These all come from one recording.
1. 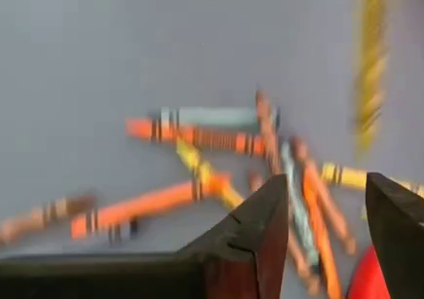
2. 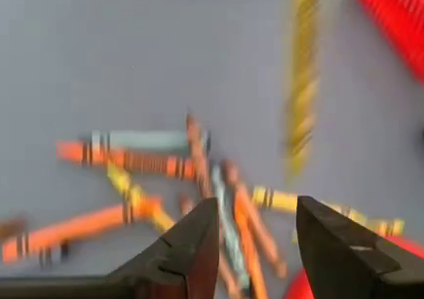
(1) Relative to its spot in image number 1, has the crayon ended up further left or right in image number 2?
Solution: Left.
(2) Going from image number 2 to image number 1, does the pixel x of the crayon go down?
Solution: No.
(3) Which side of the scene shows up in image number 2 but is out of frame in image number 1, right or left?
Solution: Right.
